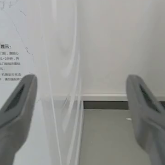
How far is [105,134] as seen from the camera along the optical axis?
81.6 centimetres

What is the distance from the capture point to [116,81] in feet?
2.824

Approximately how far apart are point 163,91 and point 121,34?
274mm

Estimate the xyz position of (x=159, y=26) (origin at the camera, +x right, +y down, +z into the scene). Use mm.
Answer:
(247, -182, 730)

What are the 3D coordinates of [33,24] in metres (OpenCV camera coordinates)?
(-0.054, -0.065, 0.246)

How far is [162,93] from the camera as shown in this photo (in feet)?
2.812

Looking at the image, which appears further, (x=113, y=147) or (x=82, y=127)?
(x=82, y=127)

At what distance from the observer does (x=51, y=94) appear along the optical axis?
32.6cm

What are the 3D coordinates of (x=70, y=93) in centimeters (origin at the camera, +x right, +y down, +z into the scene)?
(-2.9, 2.6, 53.4)

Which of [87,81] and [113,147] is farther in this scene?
[87,81]

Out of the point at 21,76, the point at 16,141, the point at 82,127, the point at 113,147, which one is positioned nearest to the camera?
the point at 16,141

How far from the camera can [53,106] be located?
0.341 meters

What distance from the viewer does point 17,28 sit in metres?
0.232

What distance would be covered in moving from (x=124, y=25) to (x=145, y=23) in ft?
0.216

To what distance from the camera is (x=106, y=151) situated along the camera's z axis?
2.458ft

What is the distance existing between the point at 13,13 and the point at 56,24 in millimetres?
153

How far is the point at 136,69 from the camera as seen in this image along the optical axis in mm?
819

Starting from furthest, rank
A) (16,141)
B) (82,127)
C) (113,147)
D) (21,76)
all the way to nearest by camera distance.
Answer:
(82,127), (113,147), (21,76), (16,141)

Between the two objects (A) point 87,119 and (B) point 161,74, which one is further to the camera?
(A) point 87,119

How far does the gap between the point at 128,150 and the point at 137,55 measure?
317 mm

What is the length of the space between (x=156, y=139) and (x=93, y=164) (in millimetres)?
670

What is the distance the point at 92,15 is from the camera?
0.735 m
